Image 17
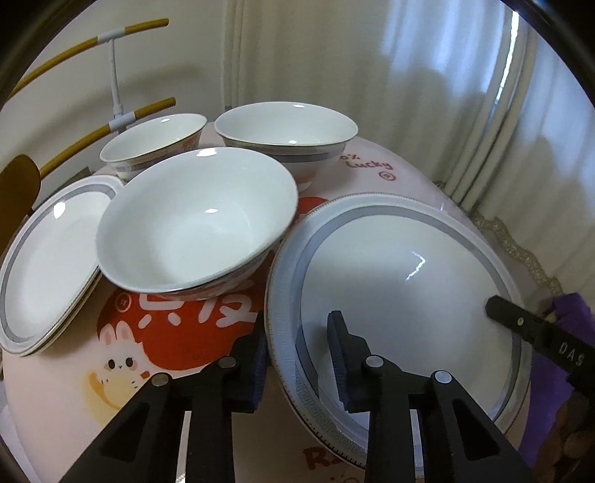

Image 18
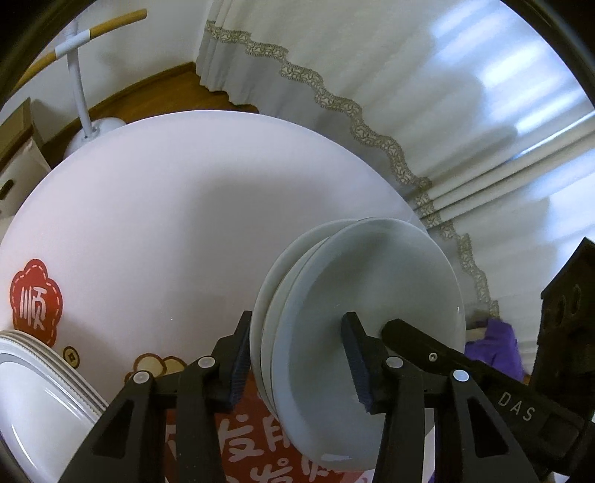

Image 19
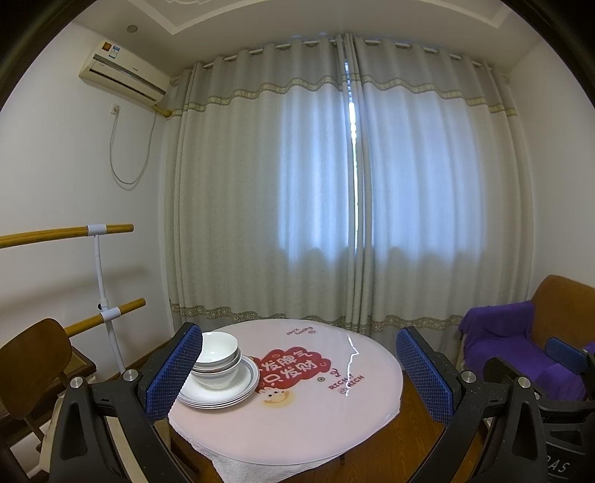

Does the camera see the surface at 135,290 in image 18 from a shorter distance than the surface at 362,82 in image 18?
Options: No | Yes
Yes
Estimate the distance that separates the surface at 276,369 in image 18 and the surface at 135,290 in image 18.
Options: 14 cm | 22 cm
14 cm
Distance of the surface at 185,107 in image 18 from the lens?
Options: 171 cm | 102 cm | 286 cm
102 cm
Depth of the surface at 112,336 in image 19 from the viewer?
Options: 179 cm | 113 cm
113 cm
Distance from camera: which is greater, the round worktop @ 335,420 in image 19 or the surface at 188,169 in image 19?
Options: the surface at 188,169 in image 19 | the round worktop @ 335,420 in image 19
the surface at 188,169 in image 19
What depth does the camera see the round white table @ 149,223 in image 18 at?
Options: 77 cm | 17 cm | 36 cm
17 cm
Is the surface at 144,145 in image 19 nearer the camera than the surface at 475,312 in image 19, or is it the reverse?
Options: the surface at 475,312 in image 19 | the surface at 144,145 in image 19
the surface at 475,312 in image 19
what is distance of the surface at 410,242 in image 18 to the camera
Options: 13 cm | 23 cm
13 cm
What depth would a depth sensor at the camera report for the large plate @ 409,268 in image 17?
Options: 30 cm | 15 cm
15 cm
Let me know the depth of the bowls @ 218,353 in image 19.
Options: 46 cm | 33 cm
46 cm
